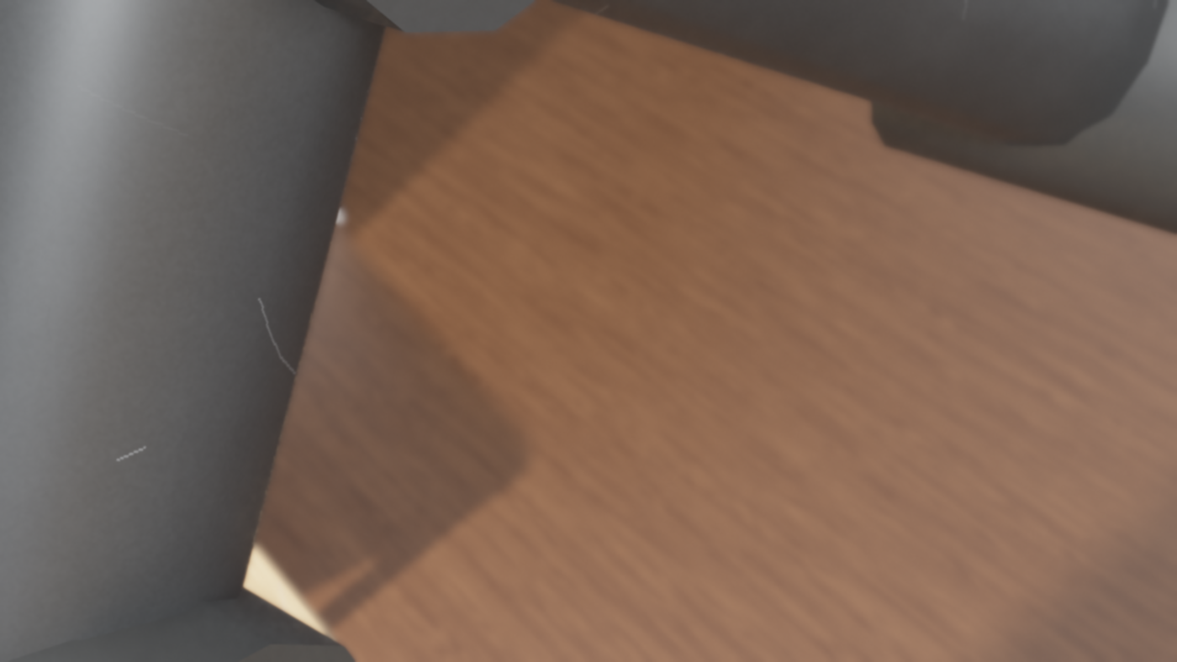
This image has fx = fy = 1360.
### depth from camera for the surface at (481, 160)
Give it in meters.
2.23 metres.

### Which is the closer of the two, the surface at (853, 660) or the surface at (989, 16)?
The surface at (989, 16) is nearer.

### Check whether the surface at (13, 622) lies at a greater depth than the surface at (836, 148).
No.

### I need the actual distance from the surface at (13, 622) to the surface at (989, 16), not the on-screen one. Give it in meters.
Somewhere around 0.19 metres.

